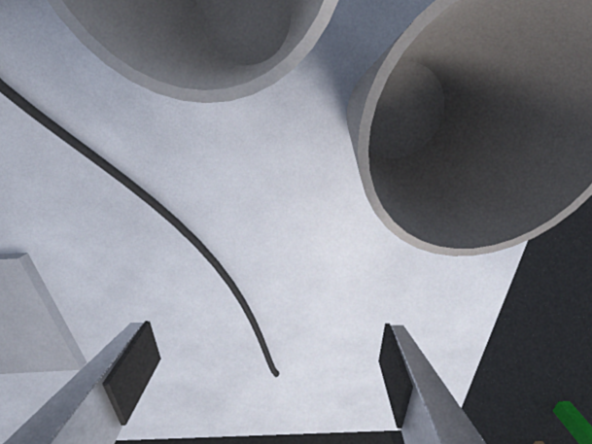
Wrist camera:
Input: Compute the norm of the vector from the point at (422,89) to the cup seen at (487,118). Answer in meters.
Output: 0.038
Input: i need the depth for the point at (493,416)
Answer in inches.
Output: 64.3
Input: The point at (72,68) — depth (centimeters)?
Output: 14.4
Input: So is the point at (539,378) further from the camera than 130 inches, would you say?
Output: No
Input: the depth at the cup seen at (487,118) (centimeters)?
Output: 12.3
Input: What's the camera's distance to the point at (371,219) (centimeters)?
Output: 18.3
